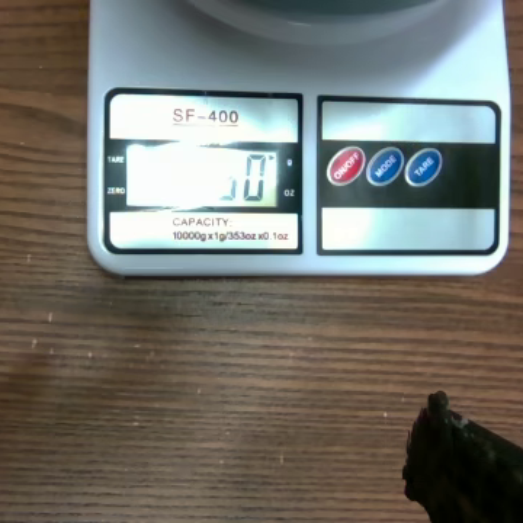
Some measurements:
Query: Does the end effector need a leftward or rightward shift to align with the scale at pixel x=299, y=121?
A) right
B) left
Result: A
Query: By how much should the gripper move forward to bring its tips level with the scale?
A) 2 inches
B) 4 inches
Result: B
